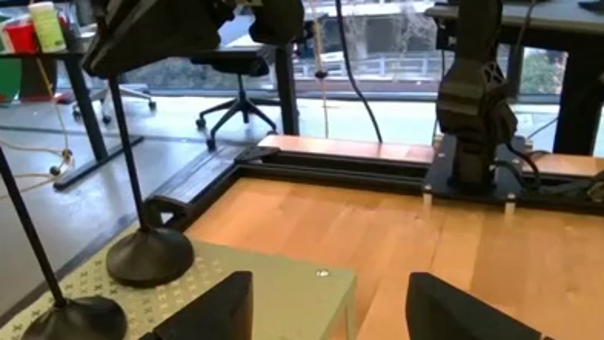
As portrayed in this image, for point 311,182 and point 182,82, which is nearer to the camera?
point 311,182

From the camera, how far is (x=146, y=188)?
2.799 meters

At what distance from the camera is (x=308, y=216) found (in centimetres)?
70.9

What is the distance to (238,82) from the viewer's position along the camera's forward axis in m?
3.485

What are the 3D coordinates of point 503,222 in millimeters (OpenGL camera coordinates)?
(262, -69, -656)

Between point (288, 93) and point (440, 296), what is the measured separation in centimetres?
236.0

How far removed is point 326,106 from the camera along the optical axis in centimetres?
339.7

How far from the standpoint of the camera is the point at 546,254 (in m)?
0.585

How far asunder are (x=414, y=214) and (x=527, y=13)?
0.573 m

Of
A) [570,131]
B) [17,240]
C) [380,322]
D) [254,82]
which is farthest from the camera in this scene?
[254,82]

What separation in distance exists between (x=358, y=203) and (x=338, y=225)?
2.50 inches

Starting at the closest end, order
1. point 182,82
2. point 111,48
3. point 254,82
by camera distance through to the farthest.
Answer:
point 111,48, point 254,82, point 182,82

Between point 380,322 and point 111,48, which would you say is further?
point 380,322

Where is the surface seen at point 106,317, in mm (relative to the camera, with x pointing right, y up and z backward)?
(-133, -100, -325)

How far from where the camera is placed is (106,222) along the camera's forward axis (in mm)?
2482

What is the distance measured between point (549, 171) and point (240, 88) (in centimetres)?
288.8

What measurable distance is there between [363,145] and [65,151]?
9.741ft

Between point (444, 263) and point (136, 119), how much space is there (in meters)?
3.596

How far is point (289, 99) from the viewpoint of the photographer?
243.5cm

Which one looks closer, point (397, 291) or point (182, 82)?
point (397, 291)

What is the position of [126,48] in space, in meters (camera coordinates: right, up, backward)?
(-0.105, 0.072, -0.298)

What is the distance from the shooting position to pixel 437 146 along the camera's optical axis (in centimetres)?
82.2

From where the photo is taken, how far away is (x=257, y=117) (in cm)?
354.0
